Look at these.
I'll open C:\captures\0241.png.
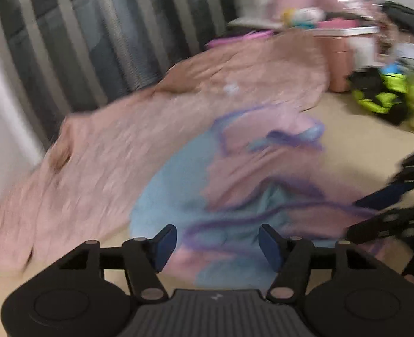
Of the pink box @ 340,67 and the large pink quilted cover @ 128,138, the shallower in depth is the pink box.
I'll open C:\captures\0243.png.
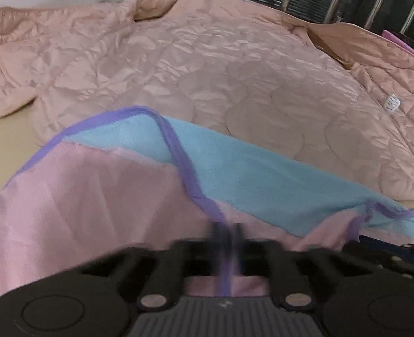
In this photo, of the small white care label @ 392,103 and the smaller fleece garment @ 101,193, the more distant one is the small white care label.
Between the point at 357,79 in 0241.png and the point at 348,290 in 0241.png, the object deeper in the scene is the point at 357,79 in 0241.png.
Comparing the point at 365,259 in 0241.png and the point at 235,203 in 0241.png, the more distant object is the point at 235,203 in 0241.png.
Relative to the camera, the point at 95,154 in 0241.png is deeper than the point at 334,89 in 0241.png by 3.2 in.
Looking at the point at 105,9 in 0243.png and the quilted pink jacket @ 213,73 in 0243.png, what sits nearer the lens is the quilted pink jacket @ 213,73 in 0243.png.
